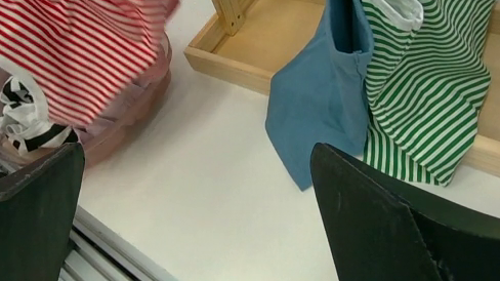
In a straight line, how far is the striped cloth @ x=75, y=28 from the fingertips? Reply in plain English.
My estimate: 376 mm.
